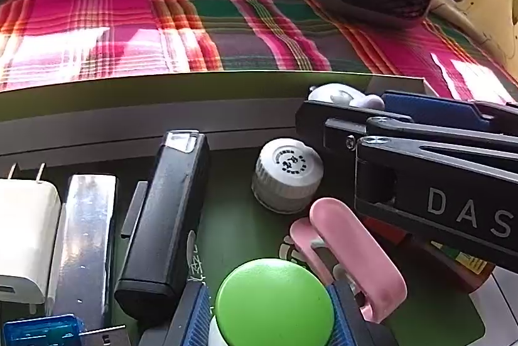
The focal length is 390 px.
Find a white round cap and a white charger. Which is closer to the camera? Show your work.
White round cap: pixel (287, 170), depth ≈ 15.2 cm
White charger: pixel (8, 241), depth ≈ 10.4 cm
Depths: 10.4 < 15.2
Answer: white charger
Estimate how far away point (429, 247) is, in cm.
14.0
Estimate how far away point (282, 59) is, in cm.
24.3
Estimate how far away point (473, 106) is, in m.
0.146
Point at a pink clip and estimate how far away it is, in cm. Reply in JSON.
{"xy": [333, 226], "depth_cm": 13.2}
